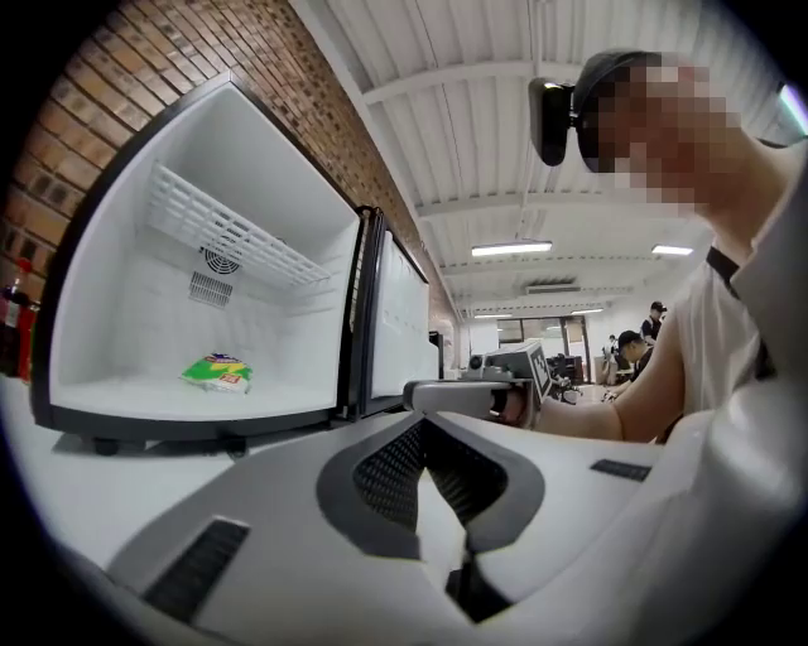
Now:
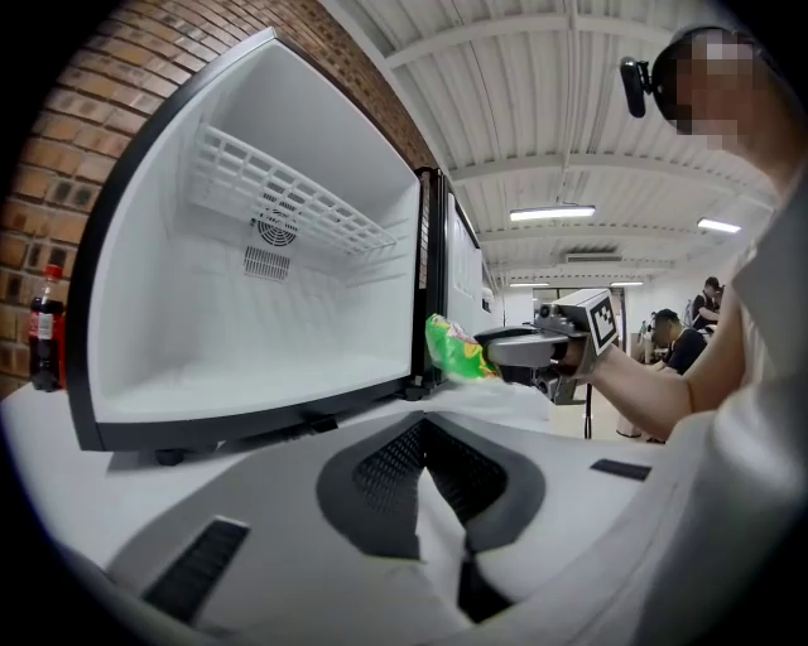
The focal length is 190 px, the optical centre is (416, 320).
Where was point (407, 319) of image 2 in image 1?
[334, 352]
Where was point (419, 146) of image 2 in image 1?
[385, 182]
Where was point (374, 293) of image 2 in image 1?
[307, 324]
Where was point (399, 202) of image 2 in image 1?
[337, 239]
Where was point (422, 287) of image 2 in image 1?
[351, 321]
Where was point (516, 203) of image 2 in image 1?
[478, 239]
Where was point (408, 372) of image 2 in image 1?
[334, 404]
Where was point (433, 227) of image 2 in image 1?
[366, 264]
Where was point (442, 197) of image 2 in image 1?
[378, 235]
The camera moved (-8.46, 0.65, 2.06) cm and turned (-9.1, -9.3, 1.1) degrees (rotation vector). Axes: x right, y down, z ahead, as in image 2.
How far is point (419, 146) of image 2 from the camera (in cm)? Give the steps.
In image 1: (385, 182)
Lens distortion: too large to triangulate
Depth ≈ 119.8 cm
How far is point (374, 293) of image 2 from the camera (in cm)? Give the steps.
In image 1: (307, 324)
Lens distortion: too large to triangulate
Depth ≈ 39.6 cm
